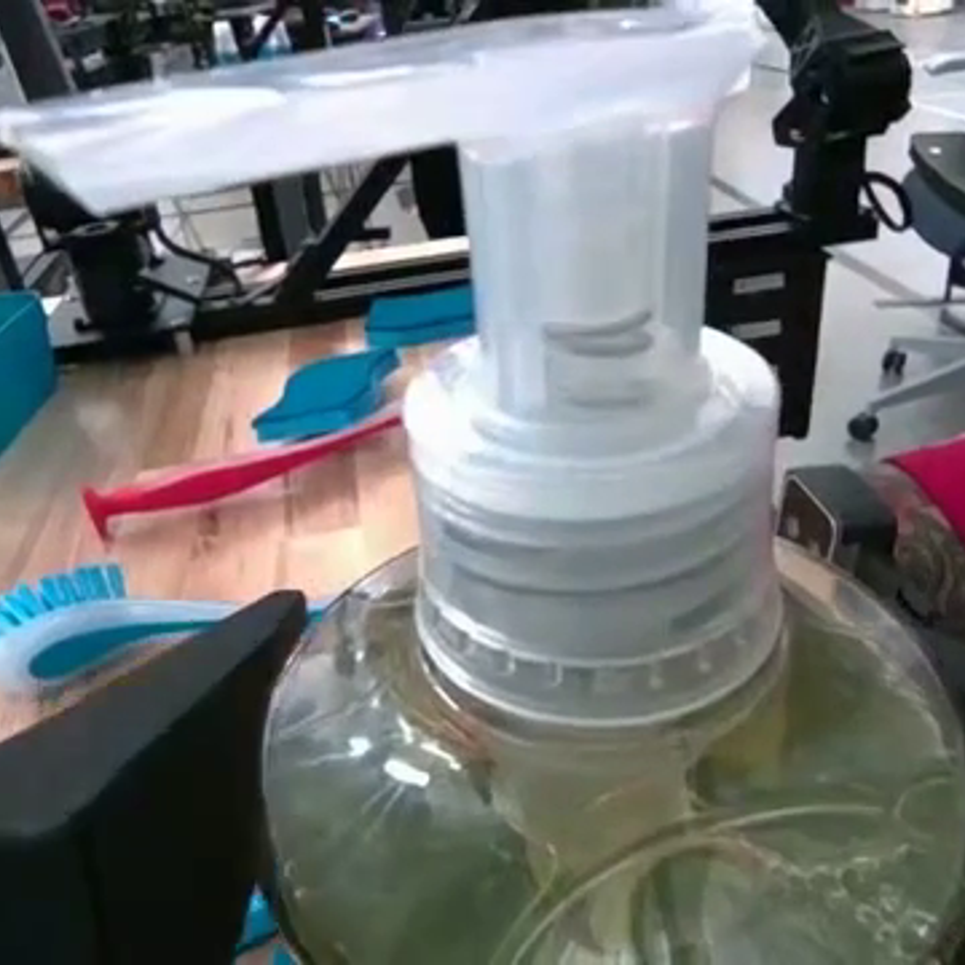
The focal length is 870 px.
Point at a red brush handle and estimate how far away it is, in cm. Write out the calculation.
Pixel: (205, 483)
Edge pixels: (89, 514), (353, 444)
Size in pixels = sqrt((353 - 89)^2 + (514 - 444)^2) = 273 px
Actual size: about 15.8 cm
Distance = focal length * actual size / size in pixels = 870 * 15.8 / 273 = 50.4 cm
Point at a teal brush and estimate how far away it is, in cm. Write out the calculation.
Pixel: (60, 625)
Edge pixels: (85, 565), (120, 655)
Size in pixels = sqrt((120 - 85)^2 + (655 - 565)^2) = 97 px
Actual size: about 4.4 cm
Distance = focal length * actual size / size in pixels = 870 * 4.4 / 97 = 39.5 cm
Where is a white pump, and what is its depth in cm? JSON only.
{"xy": [591, 419], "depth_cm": 6.9}
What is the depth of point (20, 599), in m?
0.385
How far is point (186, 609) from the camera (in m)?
0.398
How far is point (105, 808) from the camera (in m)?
0.060
